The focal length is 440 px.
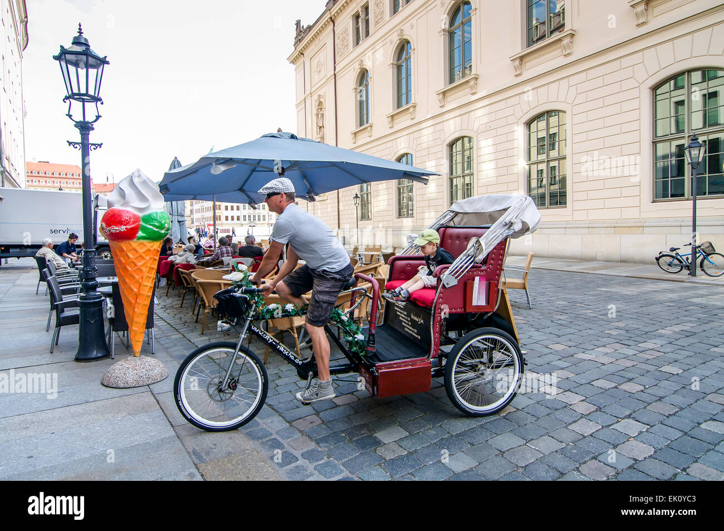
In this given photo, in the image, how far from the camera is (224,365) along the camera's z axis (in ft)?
10.3

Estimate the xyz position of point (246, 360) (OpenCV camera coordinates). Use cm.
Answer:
(-84, 69, 318)

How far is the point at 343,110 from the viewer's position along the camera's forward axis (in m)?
31.2

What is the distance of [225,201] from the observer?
11180mm

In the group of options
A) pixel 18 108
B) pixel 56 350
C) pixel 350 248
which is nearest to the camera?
pixel 56 350

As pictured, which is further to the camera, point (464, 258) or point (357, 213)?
point (357, 213)

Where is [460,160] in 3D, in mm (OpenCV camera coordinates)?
(4765, -5075, 21172)

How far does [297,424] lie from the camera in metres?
3.28

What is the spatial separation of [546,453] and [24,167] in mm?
53810

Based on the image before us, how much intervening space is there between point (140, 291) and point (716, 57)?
1533 cm

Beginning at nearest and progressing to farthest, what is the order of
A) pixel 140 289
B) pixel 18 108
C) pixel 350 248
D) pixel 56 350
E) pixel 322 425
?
pixel 322 425 < pixel 140 289 < pixel 56 350 < pixel 350 248 < pixel 18 108

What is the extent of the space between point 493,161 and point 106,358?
56.5 ft

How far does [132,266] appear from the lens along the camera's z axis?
14.1ft

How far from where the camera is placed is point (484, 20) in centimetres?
1886

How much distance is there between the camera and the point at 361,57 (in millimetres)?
28469

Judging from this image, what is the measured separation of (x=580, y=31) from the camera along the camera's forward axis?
15281mm

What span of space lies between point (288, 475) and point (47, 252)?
10288 mm

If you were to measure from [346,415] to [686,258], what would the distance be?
12.1m

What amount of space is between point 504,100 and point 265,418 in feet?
59.8

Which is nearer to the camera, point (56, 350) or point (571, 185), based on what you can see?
point (56, 350)

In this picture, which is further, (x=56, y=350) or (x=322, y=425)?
(x=56, y=350)

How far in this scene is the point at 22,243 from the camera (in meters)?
19.3

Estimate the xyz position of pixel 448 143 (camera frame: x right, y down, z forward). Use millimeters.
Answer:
(4281, -6030, 21594)
